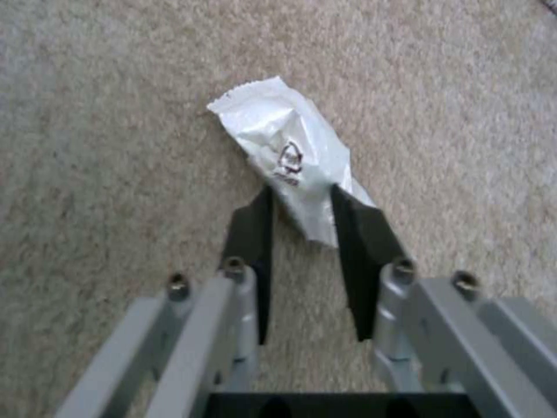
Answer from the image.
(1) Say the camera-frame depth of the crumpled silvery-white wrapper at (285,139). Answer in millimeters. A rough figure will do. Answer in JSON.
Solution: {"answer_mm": 122}
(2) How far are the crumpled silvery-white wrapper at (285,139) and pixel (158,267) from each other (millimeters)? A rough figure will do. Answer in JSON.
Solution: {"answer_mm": 74}
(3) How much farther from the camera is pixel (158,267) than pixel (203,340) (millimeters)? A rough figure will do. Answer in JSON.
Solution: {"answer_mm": 71}
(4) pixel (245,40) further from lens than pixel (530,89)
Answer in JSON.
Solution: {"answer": false}
